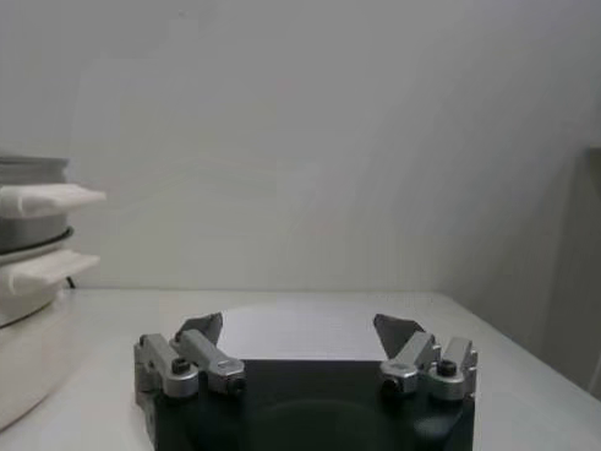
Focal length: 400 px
Input: Assess if the spot at (114,396) is at a larger distance from the camera than the spot at (465,74).
Output: No
Input: How far back from the lens is the spot at (582,425)?
Output: That's 14.5 inches.
Input: How far into the scene is the spot at (170,169), counting from the camera?
Output: I'd estimate 26.4 inches.
Input: camera to the spot at (158,324) longer than camera to the spot at (408,140)?
Output: No
Input: Give the depth of the spot at (198,250) relative to the camera.
Output: 27.5 inches.
Input: I'm wondering how far the spot at (198,250) is from the spot at (408,140).
Output: Somewhere around 16.3 inches.
Input: Compute the norm of the vector from the spot at (170,169) to the spot at (114,396).
Output: It comes to 15.6 inches.
